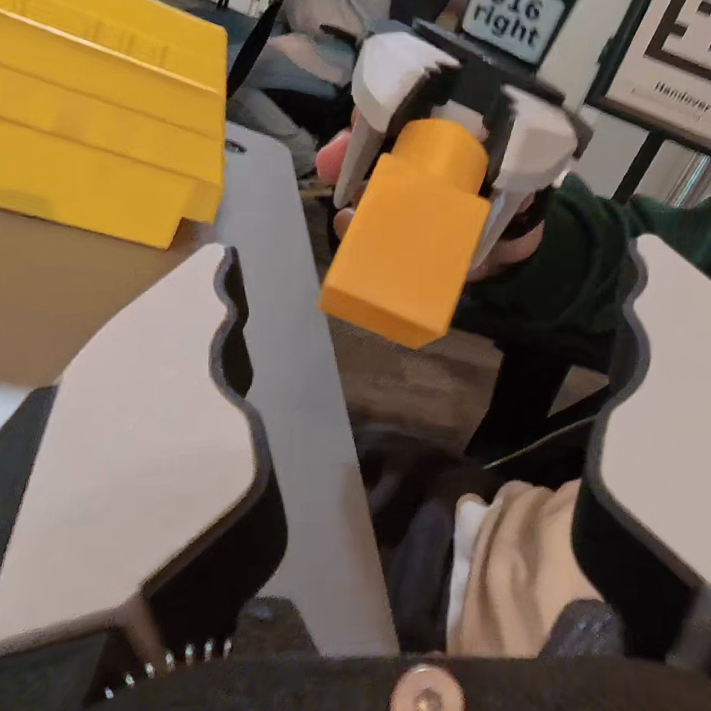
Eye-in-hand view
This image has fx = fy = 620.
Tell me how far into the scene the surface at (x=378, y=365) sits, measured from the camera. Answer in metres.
Roughly 1.79m

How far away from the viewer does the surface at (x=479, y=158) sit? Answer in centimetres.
Roughly 16cm

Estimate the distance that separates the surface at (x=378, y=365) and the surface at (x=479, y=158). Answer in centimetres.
Roughly 163cm

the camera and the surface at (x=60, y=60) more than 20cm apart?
Yep

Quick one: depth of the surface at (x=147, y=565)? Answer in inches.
Roughly 3in

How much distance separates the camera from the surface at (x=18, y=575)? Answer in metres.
Roughly 0.07m

